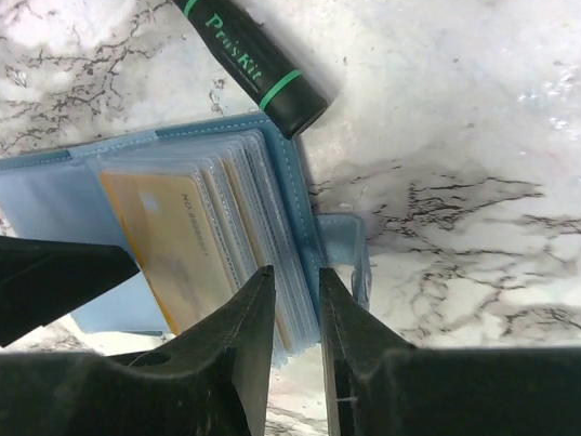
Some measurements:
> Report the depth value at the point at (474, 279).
Approx. 14.6 cm
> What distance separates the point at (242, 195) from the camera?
Approx. 14.6 cm
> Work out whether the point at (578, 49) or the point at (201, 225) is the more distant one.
The point at (201, 225)
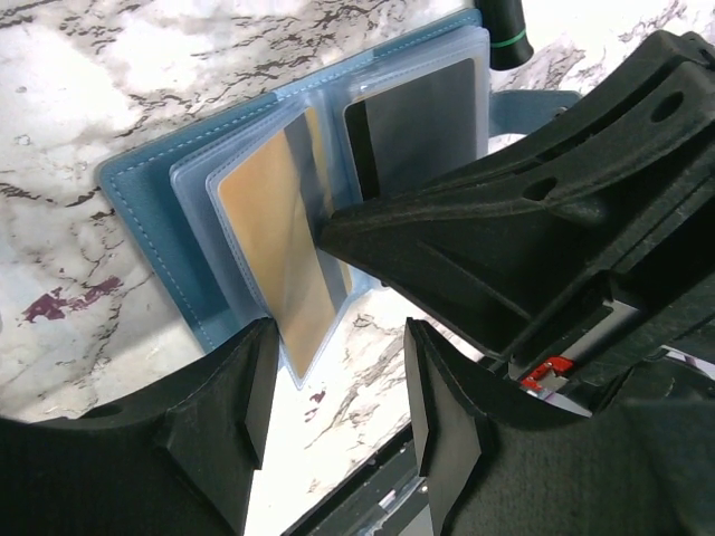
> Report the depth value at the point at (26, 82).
Approx. 10.0 cm
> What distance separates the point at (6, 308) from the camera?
Approx. 11.7 cm
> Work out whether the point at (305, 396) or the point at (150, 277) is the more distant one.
The point at (305, 396)
